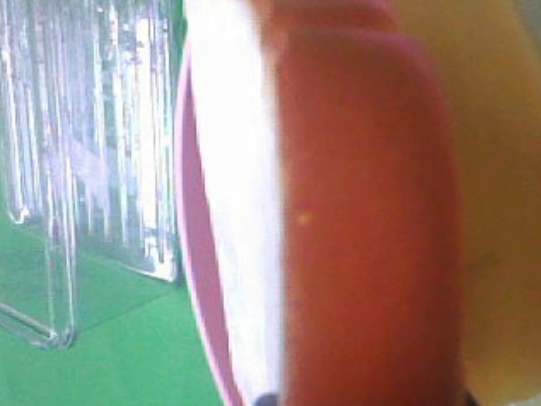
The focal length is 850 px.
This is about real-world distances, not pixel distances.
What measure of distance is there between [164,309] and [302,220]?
9.46 inches

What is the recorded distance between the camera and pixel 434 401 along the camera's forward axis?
7.8cm

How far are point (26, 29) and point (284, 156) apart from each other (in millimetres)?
285

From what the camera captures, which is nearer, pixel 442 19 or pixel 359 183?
pixel 359 183

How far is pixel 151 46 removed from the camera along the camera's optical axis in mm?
282

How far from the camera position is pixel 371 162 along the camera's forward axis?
77 millimetres

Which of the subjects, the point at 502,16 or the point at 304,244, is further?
the point at 502,16

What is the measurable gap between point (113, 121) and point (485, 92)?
0.19 metres

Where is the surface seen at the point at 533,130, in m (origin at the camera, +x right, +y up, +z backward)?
(0.043, 0.012, -0.137)

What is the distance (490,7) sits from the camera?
0.468 ft

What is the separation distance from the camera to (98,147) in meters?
0.32

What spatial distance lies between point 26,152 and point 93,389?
10.0cm

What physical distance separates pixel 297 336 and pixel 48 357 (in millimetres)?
327

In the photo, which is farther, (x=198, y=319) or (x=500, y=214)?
(x=198, y=319)

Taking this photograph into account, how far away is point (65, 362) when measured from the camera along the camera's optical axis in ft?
1.22

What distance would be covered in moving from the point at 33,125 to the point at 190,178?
0.439 feet

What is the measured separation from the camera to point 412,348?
0.253 ft

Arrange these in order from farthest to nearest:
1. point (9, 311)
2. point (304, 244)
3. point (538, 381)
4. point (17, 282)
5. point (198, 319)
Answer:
point (17, 282) > point (9, 311) > point (198, 319) > point (538, 381) > point (304, 244)

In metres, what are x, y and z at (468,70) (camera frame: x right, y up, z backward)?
(0.033, 0.022, -0.142)

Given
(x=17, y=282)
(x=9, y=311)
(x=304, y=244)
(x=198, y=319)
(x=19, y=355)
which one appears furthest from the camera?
(x=19, y=355)

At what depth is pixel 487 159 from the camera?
0.14 metres

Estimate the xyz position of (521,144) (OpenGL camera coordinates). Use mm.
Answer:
(41, 10, -137)

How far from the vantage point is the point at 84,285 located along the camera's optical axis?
260mm
